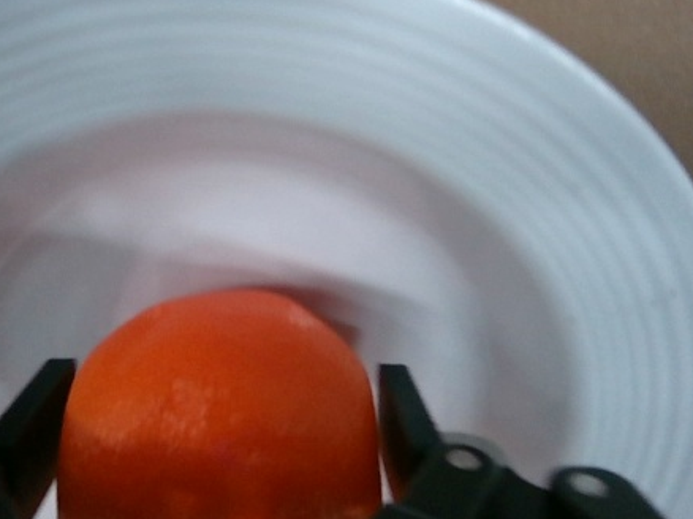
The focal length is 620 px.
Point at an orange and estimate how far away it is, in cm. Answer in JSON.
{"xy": [220, 424], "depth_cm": 11.0}
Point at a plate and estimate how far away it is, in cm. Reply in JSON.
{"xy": [108, 128], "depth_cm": 13.1}
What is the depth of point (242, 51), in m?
0.12
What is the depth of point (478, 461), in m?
0.11
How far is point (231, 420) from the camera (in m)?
0.11
